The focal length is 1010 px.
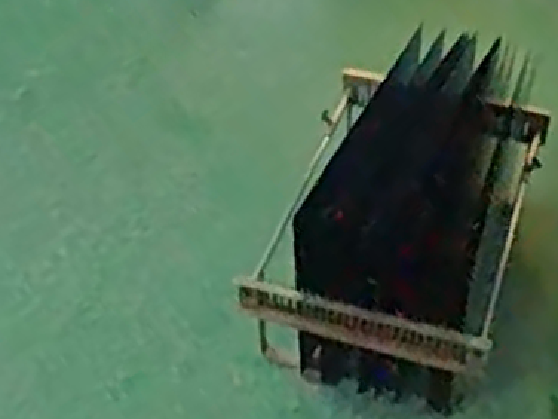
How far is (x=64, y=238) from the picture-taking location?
7.039ft

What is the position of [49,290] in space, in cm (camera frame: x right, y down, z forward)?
(-46.0, 16.0, 207.3)

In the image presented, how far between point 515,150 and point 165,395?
788 millimetres

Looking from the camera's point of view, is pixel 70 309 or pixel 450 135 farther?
pixel 70 309

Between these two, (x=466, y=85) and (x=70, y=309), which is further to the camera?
(x=70, y=309)

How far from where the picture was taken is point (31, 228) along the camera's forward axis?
2167 millimetres

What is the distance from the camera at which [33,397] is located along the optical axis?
6.299 feet

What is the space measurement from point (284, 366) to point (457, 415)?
1.054 feet

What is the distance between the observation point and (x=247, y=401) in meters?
1.851

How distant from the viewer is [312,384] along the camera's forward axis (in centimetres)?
183.8

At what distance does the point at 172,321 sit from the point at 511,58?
81.8 centimetres

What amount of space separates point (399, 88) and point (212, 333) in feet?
1.925

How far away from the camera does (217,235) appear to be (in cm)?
218.8

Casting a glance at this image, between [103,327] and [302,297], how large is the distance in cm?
49.3

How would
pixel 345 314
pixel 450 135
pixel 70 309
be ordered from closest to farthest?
pixel 345 314
pixel 450 135
pixel 70 309

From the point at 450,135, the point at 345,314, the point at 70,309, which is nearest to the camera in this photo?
the point at 345,314

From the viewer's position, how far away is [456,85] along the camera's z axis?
184.2cm

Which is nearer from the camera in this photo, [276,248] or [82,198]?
[276,248]

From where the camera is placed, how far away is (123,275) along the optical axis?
2.080m

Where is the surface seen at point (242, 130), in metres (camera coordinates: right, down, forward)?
(-0.087, -0.193, 2.441)

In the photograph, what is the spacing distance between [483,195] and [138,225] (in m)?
0.763

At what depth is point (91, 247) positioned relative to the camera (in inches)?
83.75

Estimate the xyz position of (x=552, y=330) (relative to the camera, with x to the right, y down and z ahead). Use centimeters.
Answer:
(56.1, 24.7, 207.0)
